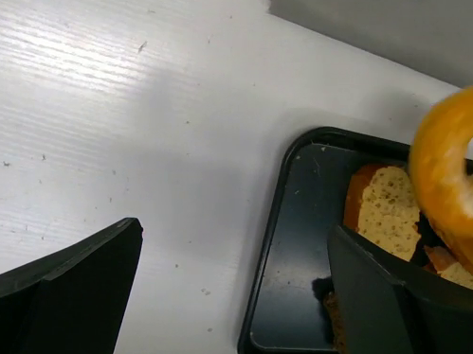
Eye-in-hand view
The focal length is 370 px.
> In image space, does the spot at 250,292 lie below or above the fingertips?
below
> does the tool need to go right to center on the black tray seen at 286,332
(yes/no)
yes
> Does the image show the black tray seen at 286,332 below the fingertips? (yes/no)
yes
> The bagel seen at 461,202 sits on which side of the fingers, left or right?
right
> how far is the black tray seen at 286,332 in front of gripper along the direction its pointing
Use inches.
1.6 inches
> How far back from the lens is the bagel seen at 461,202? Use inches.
9.1 inches
